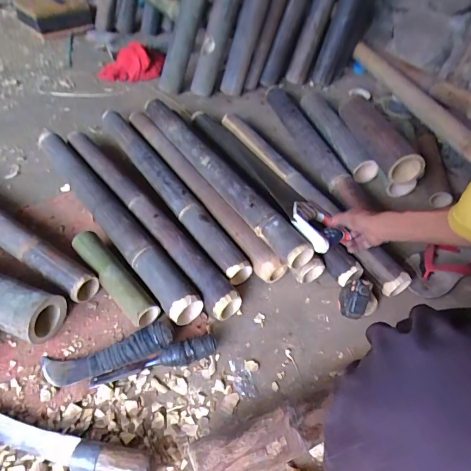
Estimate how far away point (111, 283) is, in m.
0.650
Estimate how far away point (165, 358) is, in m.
0.558
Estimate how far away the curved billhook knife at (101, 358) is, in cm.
58.2
